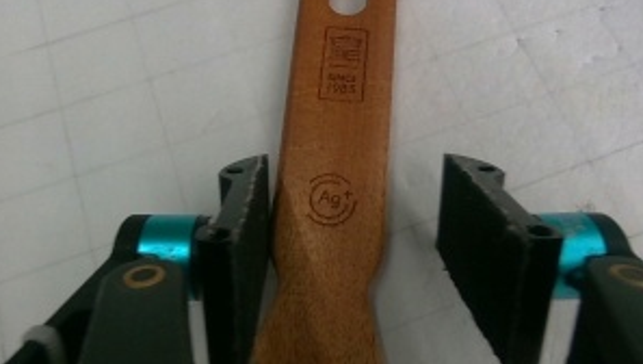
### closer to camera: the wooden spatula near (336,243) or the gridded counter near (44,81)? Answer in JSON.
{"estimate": "wooden spatula"}

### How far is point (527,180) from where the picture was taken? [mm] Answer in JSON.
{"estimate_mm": 114}

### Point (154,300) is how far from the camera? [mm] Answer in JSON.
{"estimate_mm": 59}

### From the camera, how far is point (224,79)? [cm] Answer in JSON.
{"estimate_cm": 12}

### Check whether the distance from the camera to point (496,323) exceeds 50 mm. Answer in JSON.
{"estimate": true}

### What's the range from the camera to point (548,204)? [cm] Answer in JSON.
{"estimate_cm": 11}

